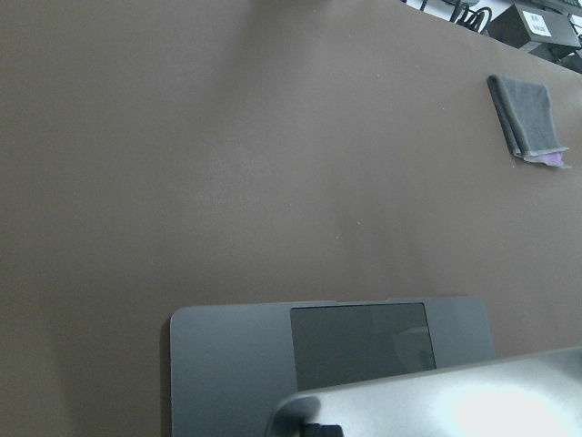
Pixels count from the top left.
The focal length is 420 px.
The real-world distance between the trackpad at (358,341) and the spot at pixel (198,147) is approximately 0.190 m.
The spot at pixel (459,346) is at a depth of 0.379 m.
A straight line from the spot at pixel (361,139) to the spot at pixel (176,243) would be 0.213 m long.
